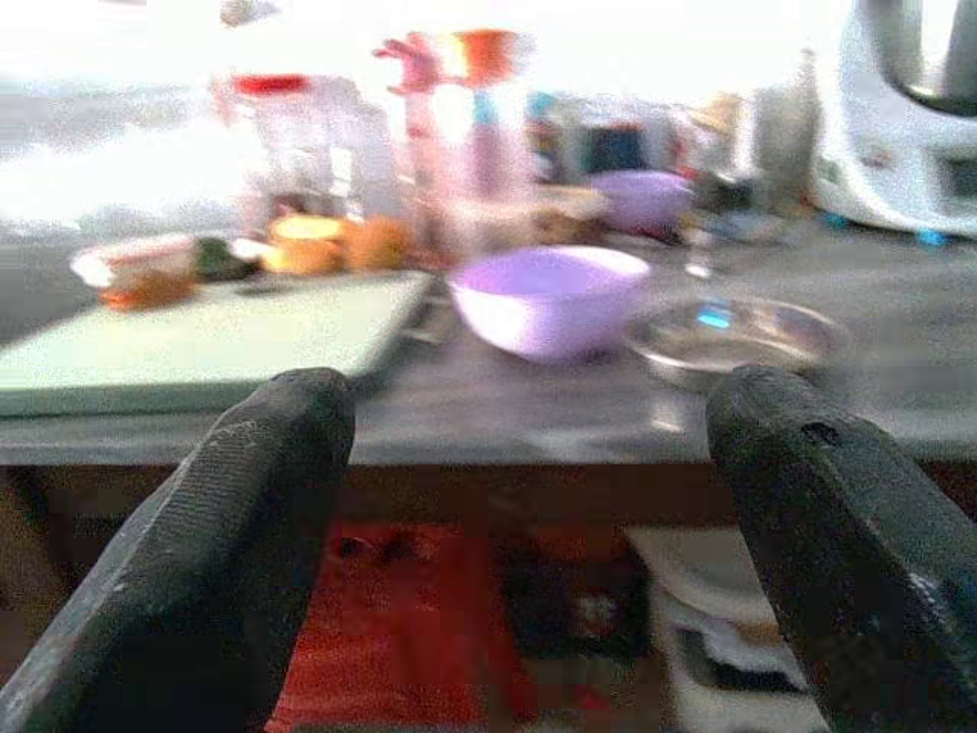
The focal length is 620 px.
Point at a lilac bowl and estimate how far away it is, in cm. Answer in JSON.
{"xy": [547, 304], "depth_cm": 37.2}
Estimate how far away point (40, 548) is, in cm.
46.1
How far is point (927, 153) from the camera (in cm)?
63.2
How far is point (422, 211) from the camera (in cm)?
66.1
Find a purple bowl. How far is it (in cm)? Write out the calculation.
Location: (649, 199)
Endpoints: (609, 201), (690, 201)
Apparent size = 690 − 609 = 81 px
True size ≈ 9.6 cm
Distance = focal length × true size / apparent size = 620 × 9.6 / 81 = 73.5 cm
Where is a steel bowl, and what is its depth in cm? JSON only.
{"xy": [693, 342], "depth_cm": 43.0}
